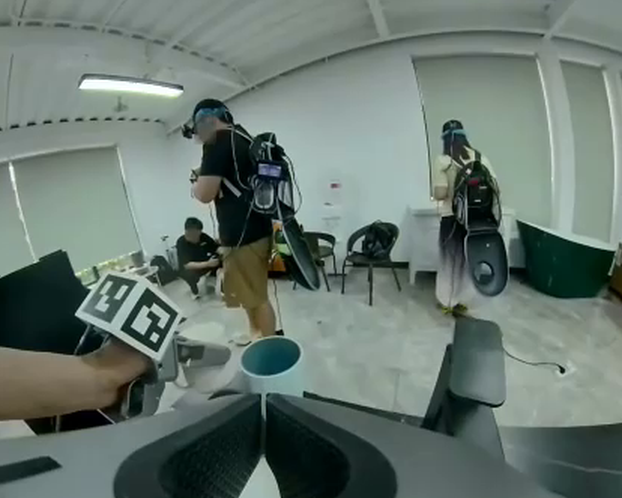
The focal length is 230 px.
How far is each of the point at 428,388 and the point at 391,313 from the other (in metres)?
0.813

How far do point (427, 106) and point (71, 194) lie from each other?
15.375 feet

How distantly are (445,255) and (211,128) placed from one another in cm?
181.5

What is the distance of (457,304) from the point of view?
1762 millimetres

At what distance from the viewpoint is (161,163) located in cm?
330.6

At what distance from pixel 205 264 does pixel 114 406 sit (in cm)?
228.5

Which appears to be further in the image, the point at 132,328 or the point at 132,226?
the point at 132,226

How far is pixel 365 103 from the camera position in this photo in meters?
2.458

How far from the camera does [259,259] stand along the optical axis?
123.6 cm

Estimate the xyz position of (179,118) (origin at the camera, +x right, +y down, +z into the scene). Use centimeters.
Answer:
(-205.1, -223.4, 313.7)

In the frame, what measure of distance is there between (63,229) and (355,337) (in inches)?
152.71

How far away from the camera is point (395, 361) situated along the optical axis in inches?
52.72

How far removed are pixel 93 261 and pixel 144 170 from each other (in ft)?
5.495

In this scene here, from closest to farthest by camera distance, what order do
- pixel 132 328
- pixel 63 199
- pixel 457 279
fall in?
pixel 132 328 → pixel 457 279 → pixel 63 199

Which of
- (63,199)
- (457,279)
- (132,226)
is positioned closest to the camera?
(457,279)

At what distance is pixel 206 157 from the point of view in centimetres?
98.6

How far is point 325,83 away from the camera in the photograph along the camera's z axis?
252.0cm

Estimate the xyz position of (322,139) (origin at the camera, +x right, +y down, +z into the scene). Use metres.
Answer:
(0.163, -1.343, 2.718)

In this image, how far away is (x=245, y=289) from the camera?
1.236m

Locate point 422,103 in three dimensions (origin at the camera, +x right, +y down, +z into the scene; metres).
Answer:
(1.291, -1.645, 2.328)

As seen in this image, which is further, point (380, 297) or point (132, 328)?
point (380, 297)

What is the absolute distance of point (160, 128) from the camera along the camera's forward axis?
10.473 feet

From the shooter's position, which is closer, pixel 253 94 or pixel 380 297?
pixel 380 297
